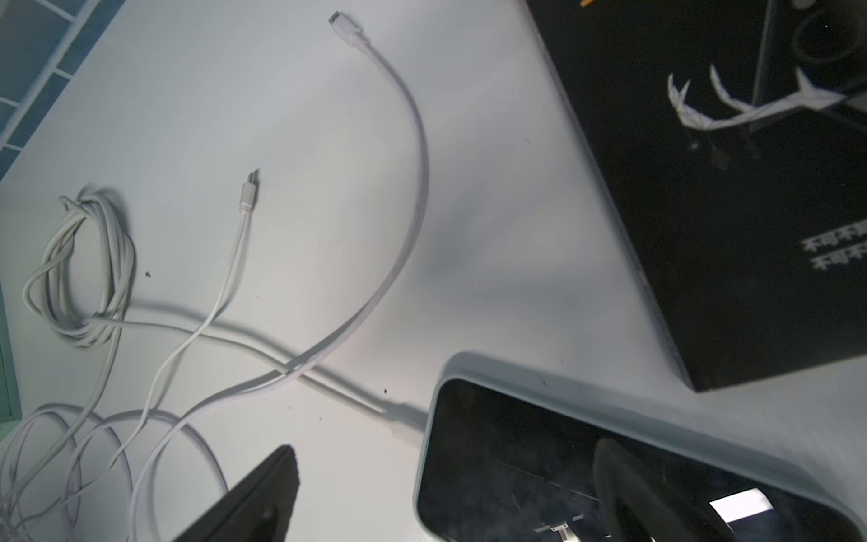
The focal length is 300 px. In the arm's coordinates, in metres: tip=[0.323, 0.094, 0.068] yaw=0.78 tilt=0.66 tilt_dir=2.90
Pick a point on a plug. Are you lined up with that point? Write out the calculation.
Plug: pixel (403, 417)
Where the gripper would land, going straight down: (480, 404)
Error right in the picture ~ -0.044 m
Error up in the picture ~ -0.012 m
Picture right, in the arm's axes = (cos(yaw), sin(yaw)) = (cos(0.78), sin(0.78)) = (0.711, 0.703)
Picture up, in the arm's axes = (-sin(yaw), cos(yaw)) = (-0.703, 0.711)
Move = error right * picture right + error up * picture up = -0.044 * (0.711, 0.703) + (-0.012) * (-0.703, 0.711) = (-0.023, -0.039) m
Goal = tip + move = (0.323, 0.094) + (-0.023, -0.039) = (0.300, 0.055) m
Length of the move = sqrt((-0.023)**2 + (-0.039)**2) = 0.045 m
Lined up (within 0.02 m)? 0.045 >= 0.02, so no
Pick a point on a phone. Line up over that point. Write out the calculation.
Phone: pixel (515, 446)
Where the gripper would land, going straight down: (480, 404)
Error right in the picture ~ 0.016 m
Error up in the picture ~ -0.015 m
Picture right, in the arm's axes = (cos(yaw), sin(yaw)) = (cos(0.78), sin(0.78)) = (0.711, 0.703)
Picture up, in the arm's axes = (-sin(yaw), cos(yaw)) = (-0.703, 0.711)
Move = error right * picture right + error up * picture up = 0.016 * (0.711, 0.703) + (-0.015) * (-0.703, 0.711) = (0.022, 0.001) m
Goal = tip + move = (0.323, 0.094) + (0.022, 0.001) = (0.345, 0.095) m
Length of the move = sqrt(0.022**2 + 0.001**2) = 0.022 m
Already lined up (within 0.02 m)? 0.022 >= 0.02, so no
